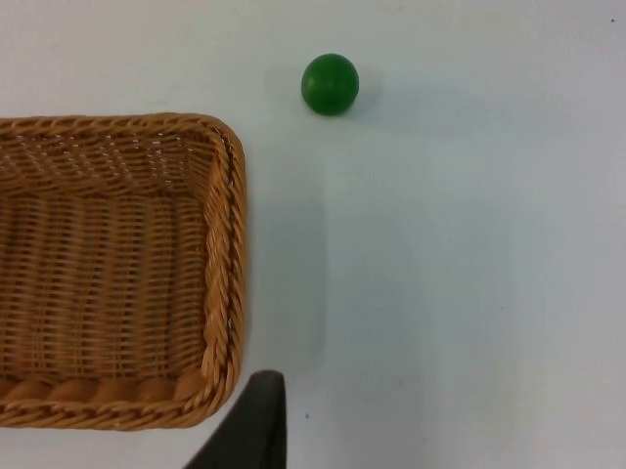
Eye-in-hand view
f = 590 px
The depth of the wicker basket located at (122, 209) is 0.42 meters.
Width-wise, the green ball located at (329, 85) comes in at 0.04 meters.
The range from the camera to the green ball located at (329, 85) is 0.43 meters.
